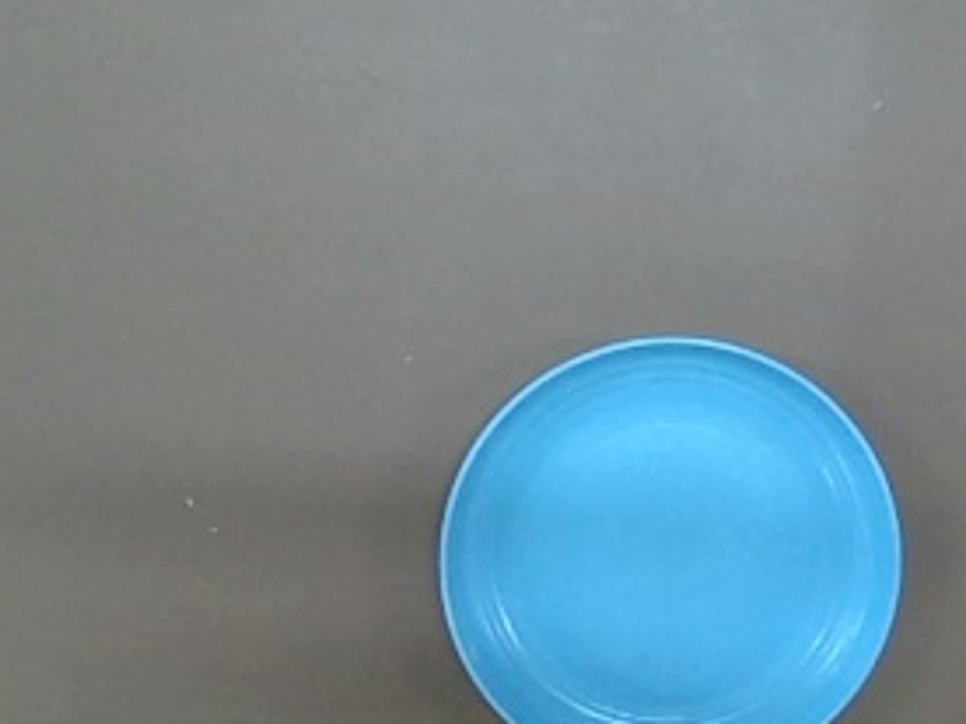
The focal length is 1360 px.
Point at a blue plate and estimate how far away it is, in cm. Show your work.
Position in the image: (670, 533)
Edges: (442, 563), (897, 563)
Span in the image = 897 − 442 = 455 px
True span ≈ 19.6 cm
Depth = focal length × true span / span in the image = 1360 × 19.6 / 455 = 58.6 cm
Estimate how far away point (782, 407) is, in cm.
58.8
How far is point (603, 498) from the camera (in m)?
0.60
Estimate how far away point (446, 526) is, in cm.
57.5
